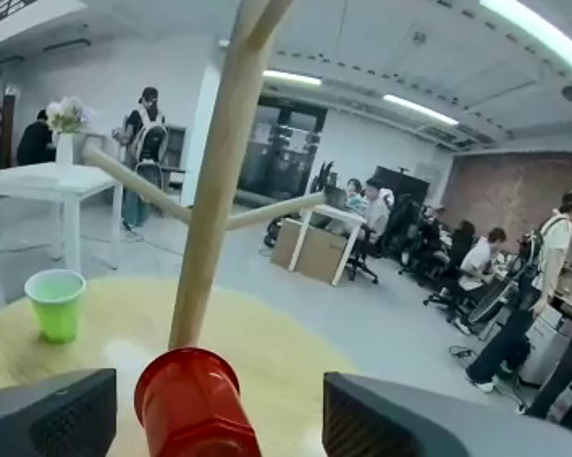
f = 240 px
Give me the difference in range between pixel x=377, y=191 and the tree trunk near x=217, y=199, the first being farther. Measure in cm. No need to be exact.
301 cm
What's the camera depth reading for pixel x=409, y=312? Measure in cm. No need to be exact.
279 cm
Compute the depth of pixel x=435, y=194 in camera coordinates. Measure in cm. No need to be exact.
558 cm
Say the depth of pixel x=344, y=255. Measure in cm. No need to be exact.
266 cm
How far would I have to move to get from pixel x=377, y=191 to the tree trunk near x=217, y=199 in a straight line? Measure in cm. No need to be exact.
326 cm
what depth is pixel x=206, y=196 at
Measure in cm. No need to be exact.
13 cm
